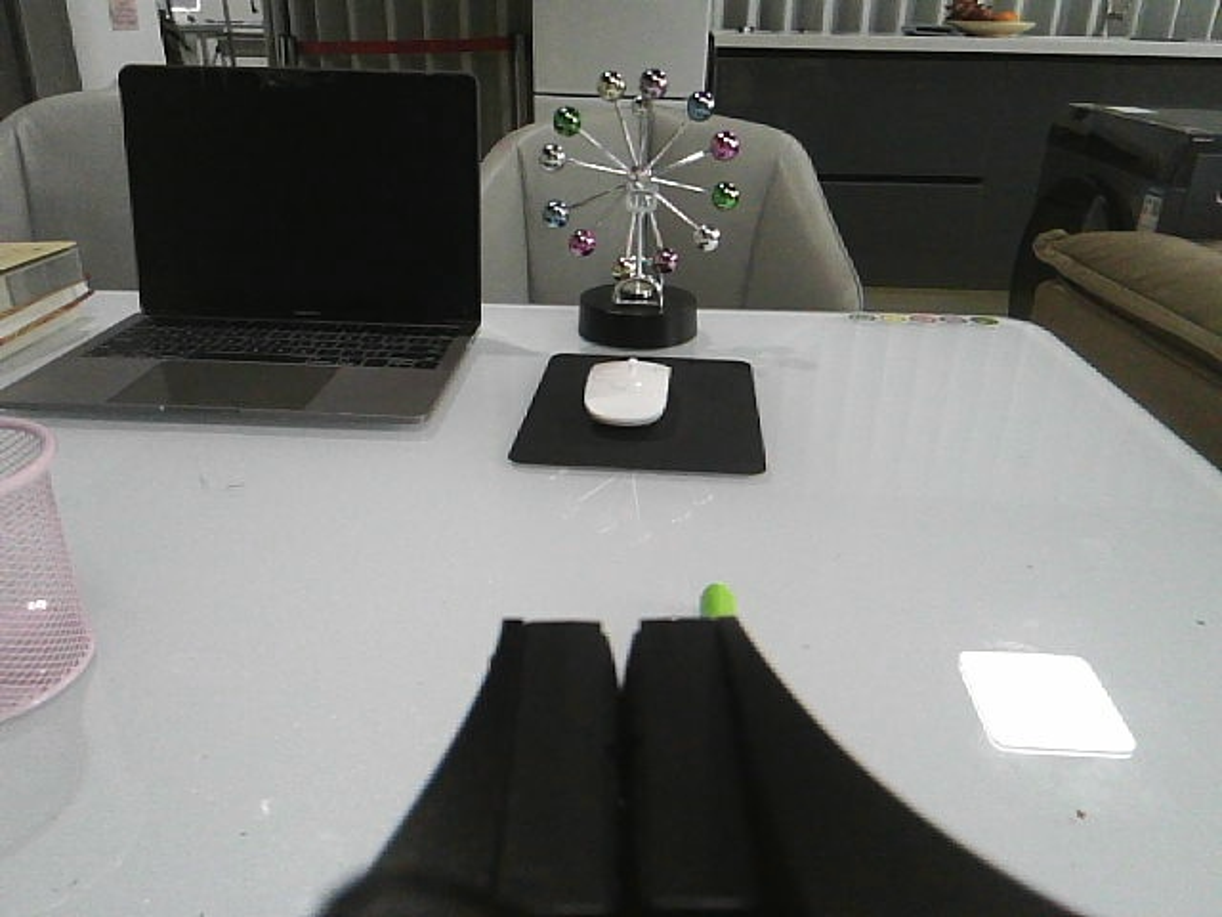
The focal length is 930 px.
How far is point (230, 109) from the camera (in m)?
0.773
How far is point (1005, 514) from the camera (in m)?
0.524
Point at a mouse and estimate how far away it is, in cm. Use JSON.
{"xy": [625, 390], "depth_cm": 64.5}
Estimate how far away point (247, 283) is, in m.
0.818
